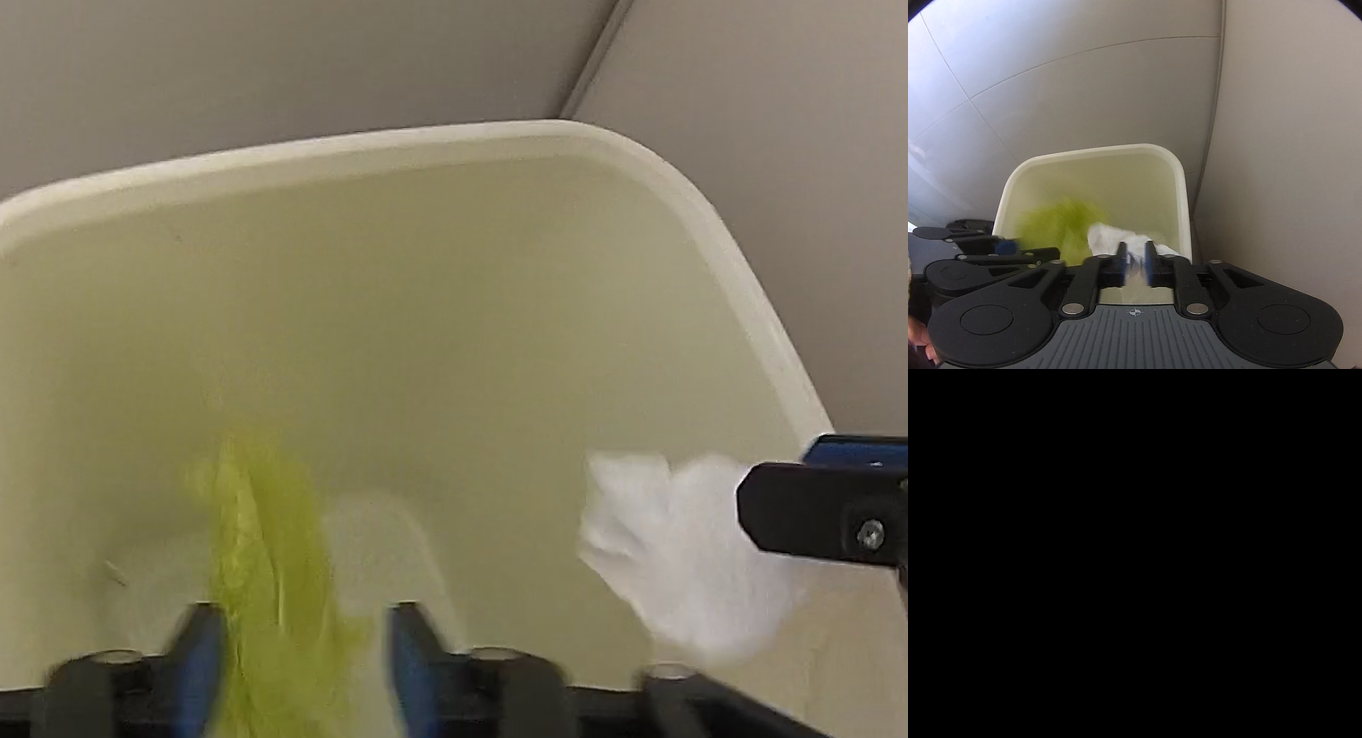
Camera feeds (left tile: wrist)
**Quick one: depth of the spot at (812,259), in cm?**
28.0 centimetres.

**Quick one: depth of the spot at (683,715), in cm?**
8.2 centimetres.

**Quick one: depth of the spot at (64,123), in cm?**
23.8 centimetres.

**Quick one: depth of the spot at (543,61), in cm?**
33.3 centimetres.

